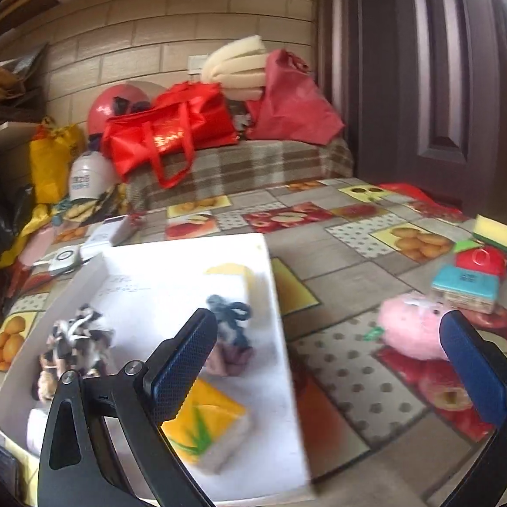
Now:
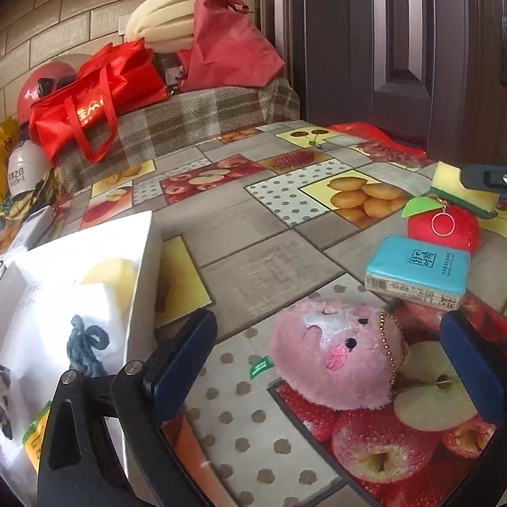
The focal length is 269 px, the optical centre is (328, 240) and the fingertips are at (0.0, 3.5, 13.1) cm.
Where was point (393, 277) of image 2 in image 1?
[449, 288]
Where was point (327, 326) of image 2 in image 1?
[421, 303]
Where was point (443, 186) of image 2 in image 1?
[482, 232]
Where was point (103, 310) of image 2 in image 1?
[238, 294]
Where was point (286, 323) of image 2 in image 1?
[389, 305]
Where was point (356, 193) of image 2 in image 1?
[413, 240]
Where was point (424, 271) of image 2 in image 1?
[469, 285]
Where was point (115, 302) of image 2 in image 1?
[250, 290]
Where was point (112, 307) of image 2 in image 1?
[245, 293]
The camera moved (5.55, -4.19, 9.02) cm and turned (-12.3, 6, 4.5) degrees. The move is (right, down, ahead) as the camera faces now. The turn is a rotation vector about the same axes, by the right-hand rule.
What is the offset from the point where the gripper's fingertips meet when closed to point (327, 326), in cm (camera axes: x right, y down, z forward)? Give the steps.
In image 1: (421, 303)
Lens distortion: small
With the camera's turn undone = (421, 303) rotated by (12.3, -6, -4.5) degrees = (391, 237)
Disparity in y = 237 - 326 = -89 px
Pixels from centre = 237 - 240 = -3 px
Depth = (focal length × move down - pixels from centre × move ahead) / disparity = (269 × (-4.19) - (-3) × 9.02) / (-89) = (-1127.11 - (-27.06)) / (-89) = -1100.05 / (-89) = 12.4 cm
Right of the camera = (x - centre x) × depth / focal length = (327 - 328) × 12.4 / 269 = 0.0 cm
Down from the camera = (y - centre y) × depth / focal length = (326 - 240) × 12.4 / 269 = 4.0 cm
From the fingertips = (right, down, depth) - fingertips = (0.0, 4.0, 12.4) - (0.0, 3.5, 13.1) = (0.0, 0.5, -0.7) cm
Between the fingers? yes
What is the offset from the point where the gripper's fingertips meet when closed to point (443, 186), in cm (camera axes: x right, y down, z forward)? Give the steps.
In image 1: (482, 232)
Lens distortion: too large to triangulate
Depth ≈ 21.0 cm
Right of the camera ≈ 9.8 cm
Down from the camera ≈ -4.5 cm
From the fingertips = (right, down, depth) - fingertips = (9.8, -4.5, 21.0) - (0.0, 3.5, 13.1) = (9.8, -8.0, 7.9) cm
Between the fingers? no
